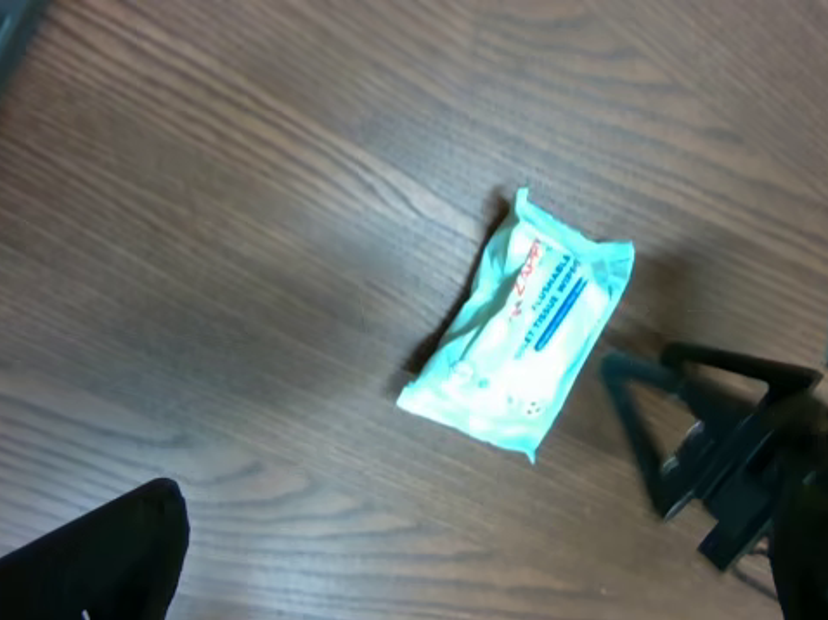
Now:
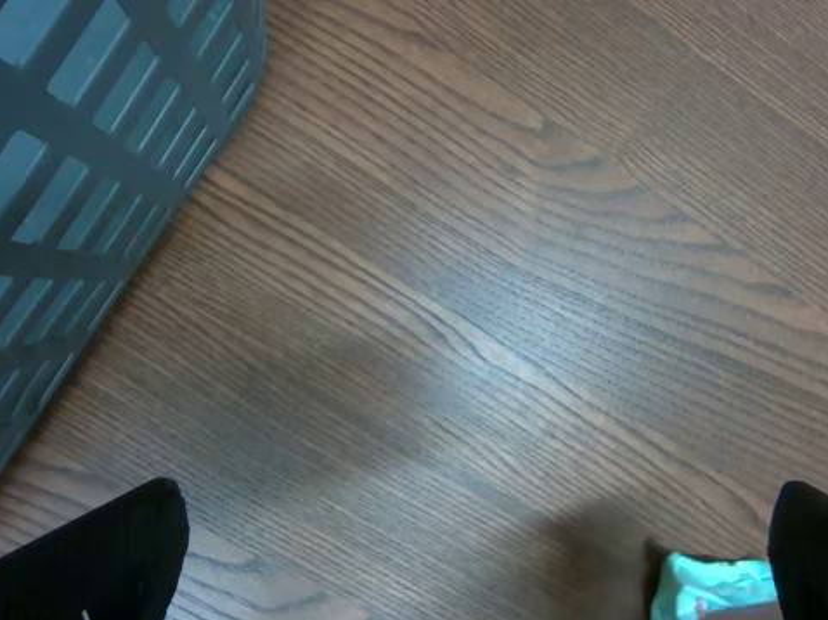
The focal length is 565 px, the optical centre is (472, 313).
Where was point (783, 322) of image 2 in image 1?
[733, 171]
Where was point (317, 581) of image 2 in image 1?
[252, 451]
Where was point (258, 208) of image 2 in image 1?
[138, 34]
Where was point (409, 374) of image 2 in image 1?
[336, 231]
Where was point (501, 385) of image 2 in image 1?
[438, 241]
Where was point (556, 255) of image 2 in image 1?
[495, 94]
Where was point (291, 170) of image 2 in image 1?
out of view
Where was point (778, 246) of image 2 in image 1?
[732, 87]
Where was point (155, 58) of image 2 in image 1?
out of view
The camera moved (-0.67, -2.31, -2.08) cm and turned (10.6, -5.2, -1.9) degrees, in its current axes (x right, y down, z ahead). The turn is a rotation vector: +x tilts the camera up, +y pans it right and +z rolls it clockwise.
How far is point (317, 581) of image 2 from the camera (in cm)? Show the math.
In image 1: (252, 451)
Lens distortion: small
Corrected for the turn = (252, 451) rotated by (-10.6, 5.2, 1.9) degrees = (291, 555)
Disparity in x = 291 - 317 = -26 px
Pixels from centre = 291 - 472 = -181 px
Depth = (focal length * move right - pixels from centre * move ahead) / disparity = (565 * (-0.67) - (-181) * (-2.08)) / (-26) = (-378.55 - 376.48) / (-26) = -755.03 / (-26) = 29.0 cm
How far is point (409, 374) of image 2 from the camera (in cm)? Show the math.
In image 1: (336, 231)
Lens distortion: small
Corrected for the turn = (336, 231) rotated by (-10.6, 5.2, 1.9) degrees = (391, 333)
Disparity in y = 333 - 374 = -41 px
Pixels from centre = 333 - 313 = 20 px
Depth = (focal length * move down - pixels from centre * move ahead) / disparity = (565 * (-2.31) - 20 * (-2.08)) / (-41) = (-1305.15 - (-41.6)) / (-41) = -1263.55 / (-41) = 30.8 cm
